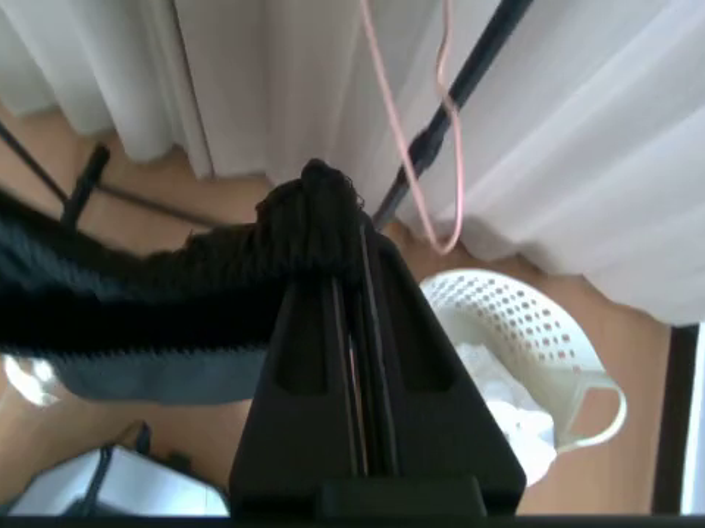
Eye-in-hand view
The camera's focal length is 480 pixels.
Comparing the spot at pixel <219, 145> and the spot at pixel <243, 84>, the more distant object is the spot at pixel <219, 145>.
From the viewpoint of this photo, the spot at pixel <102, 77> is 99.1 centimeters away.
The spot at pixel <134, 487> is at a depth of 90.4 centimeters.
